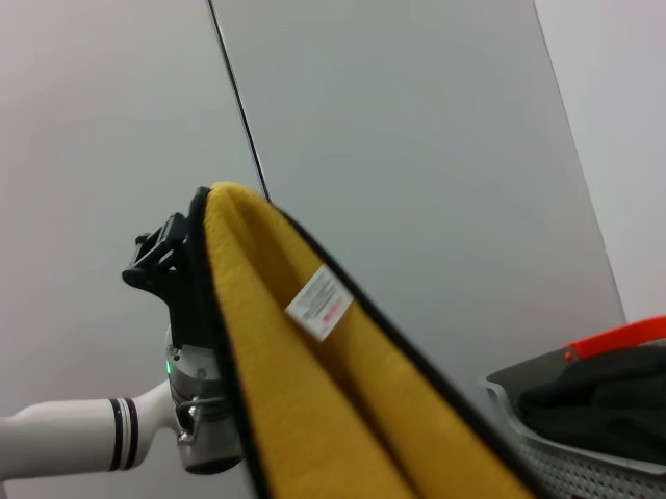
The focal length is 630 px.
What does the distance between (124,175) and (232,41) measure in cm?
21.2

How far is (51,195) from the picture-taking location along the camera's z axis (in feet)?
2.474

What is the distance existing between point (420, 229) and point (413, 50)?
22.8 centimetres

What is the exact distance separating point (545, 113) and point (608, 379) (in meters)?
0.422

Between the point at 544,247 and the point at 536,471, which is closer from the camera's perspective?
the point at 536,471

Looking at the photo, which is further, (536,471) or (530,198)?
(530,198)

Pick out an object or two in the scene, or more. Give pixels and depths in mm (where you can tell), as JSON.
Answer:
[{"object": "white tag", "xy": [318, 303]}, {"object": "storage box", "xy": [583, 456], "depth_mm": 473}, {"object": "orange-red strip", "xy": [619, 338], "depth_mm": 712}, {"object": "dark cloth", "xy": [593, 404], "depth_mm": 489}]

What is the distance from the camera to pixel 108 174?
0.761 metres

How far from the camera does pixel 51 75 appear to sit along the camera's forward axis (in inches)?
30.07

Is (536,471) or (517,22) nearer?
(536,471)

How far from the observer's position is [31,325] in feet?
2.419

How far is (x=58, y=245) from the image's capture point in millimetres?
748

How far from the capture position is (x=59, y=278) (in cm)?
74.5

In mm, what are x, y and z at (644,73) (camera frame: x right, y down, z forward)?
(324, -190, 677)

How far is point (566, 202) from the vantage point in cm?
81.2

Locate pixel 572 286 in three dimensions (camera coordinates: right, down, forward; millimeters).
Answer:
(294, 44, 802)

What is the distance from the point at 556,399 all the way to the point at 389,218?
0.323 meters

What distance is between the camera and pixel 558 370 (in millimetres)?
656
